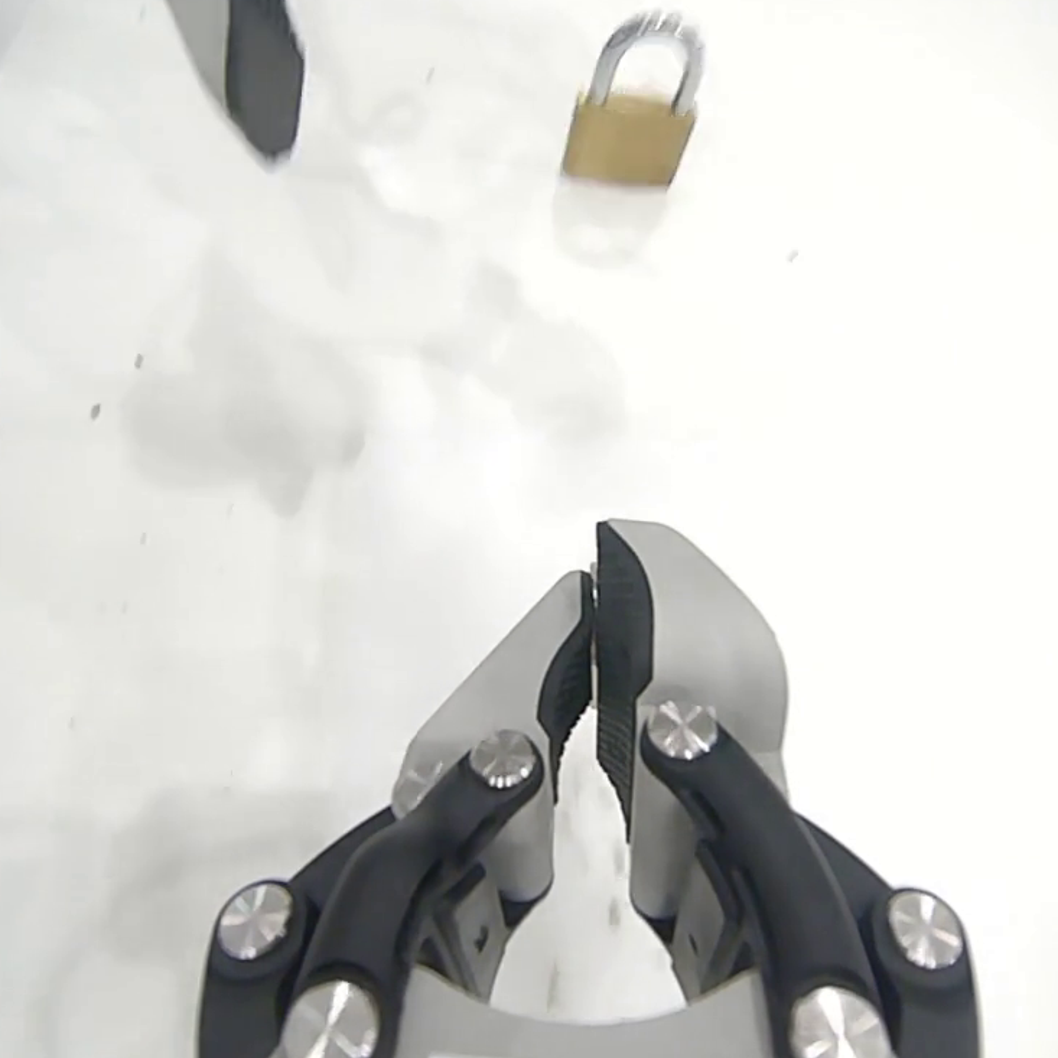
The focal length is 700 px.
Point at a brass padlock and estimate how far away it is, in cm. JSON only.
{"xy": [622, 139], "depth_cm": 25.4}
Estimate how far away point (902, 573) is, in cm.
24.7
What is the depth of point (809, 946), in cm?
6.2
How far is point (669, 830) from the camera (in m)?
0.080
